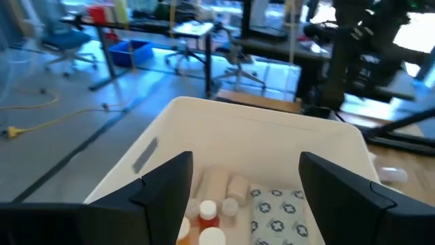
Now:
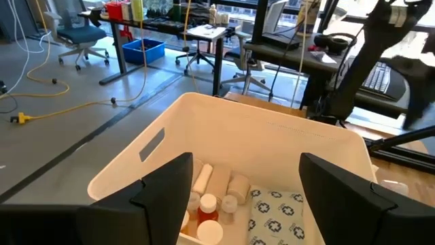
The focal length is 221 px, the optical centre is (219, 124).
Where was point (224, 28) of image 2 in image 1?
[211, 24]
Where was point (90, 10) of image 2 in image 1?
[73, 15]
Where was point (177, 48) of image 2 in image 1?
[165, 47]
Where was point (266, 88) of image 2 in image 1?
[258, 81]
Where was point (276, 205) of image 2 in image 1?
[278, 203]
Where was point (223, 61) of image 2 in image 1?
[214, 57]
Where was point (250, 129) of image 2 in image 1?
[245, 129]
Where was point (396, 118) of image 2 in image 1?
[388, 102]
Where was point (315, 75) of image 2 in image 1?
[306, 65]
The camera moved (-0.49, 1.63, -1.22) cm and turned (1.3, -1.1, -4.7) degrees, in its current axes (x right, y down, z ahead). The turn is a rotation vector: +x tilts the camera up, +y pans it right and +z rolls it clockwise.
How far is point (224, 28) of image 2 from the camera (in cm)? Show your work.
In image 1: (211, 24)
Lens distortion: small
With the camera's turn undone = (211, 24) rotated by (-1.3, 1.1, 4.7) degrees = (223, 30)
Shift in y = 30 − 28 = 2 px, too small to triangulate
Depth ≈ 211.9 cm
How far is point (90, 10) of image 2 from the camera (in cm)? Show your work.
In image 1: (73, 15)
Lens distortion: small
With the camera's turn undone = (73, 15) rotated by (-1.3, 1.1, 4.7) degrees = (90, 11)
Shift in y = 11 − 10 = 1 px, too small to triangulate
Depth ≈ 217.6 cm
